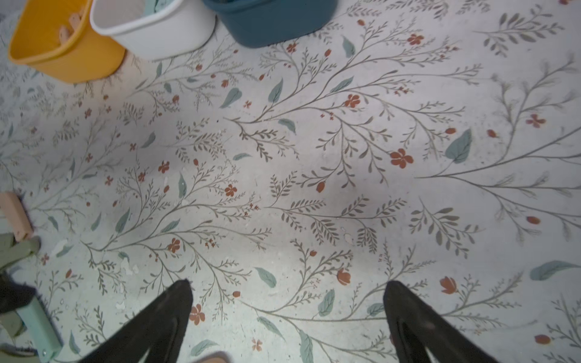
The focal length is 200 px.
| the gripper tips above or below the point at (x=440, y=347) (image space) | above |
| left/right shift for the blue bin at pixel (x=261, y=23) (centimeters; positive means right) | -3.3 |
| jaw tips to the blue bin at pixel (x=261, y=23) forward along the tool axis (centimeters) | 21.9 |
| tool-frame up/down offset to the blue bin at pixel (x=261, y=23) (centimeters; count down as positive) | -13.1 |
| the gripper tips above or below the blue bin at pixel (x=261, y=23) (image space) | below |
